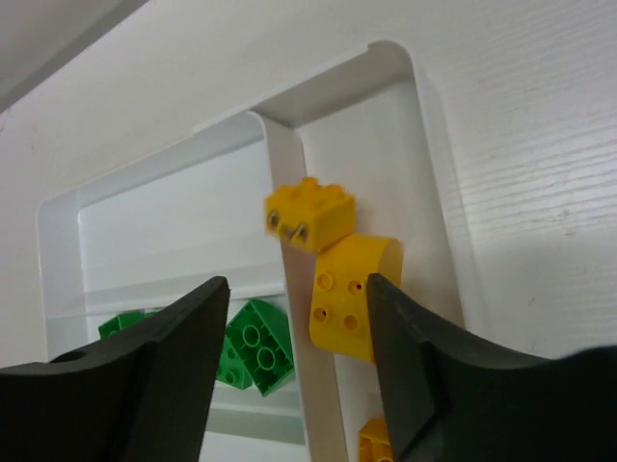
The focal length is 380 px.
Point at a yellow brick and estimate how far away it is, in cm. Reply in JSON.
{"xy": [339, 313], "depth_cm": 17.9}
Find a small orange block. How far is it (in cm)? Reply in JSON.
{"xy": [371, 448], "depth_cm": 18.9}
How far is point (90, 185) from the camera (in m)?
0.304
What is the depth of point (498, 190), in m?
0.181
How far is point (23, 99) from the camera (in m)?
0.433
